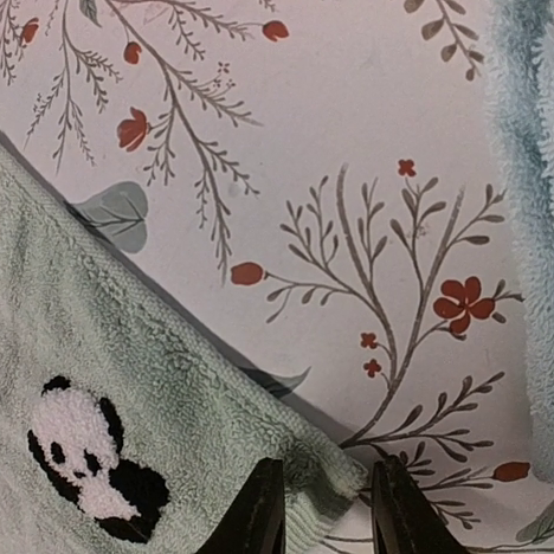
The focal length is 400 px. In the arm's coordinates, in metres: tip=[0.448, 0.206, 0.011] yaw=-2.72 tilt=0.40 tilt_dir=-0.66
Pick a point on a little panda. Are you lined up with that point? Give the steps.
Little panda: at (77, 429)
Going straight down, the gripper lands at: (328, 473)
Offset right in the picture ≈ -0.079 m
Offset up in the picture ≈ 0.002 m
Picture right, in the arm's axes = (cos(yaw), sin(yaw)) = (cos(-2.72), sin(-2.72)) = (-0.912, -0.409)
Picture up, in the arm's axes = (-sin(yaw), cos(yaw)) = (0.409, -0.912)
Move = offset right × picture right + offset up × picture up = -0.079 × (-0.912, -0.409) + 0.002 × (0.409, -0.912) = (0.073, 0.030) m
Target = tip + move = (0.448, 0.206) + (0.073, 0.030) = (0.521, 0.236) m
Distance to move = √(0.073² + 0.030²) = 0.079 m
Lined up (within 0.02 m)? 0.079 ≥ 0.02, so no
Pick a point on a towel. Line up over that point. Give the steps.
Towel: at (101, 430)
Going straight down, the gripper lands at: (328, 473)
Offset right in the picture ≈ -0.069 m
Offset up in the picture ≈ 0.003 m
Picture right, in the arm's axes = (cos(yaw), sin(yaw)) = (cos(-2.72), sin(-2.72)) = (-0.912, -0.409)
Picture up, in the arm's axes = (-sin(yaw), cos(yaw)) = (0.409, -0.912)
Move = offset right × picture right + offset up × picture up = -0.069 × (-0.912, -0.409) + 0.003 × (0.409, -0.912) = (0.064, 0.025) m
Target = tip + move = (0.448, 0.206) + (0.064, 0.025) = (0.512, 0.231) m
Distance to move = √(0.064² + 0.025²) = 0.069 m
Lined up to begin with (within 0.02 m)? 0.069 ≥ 0.02, so no
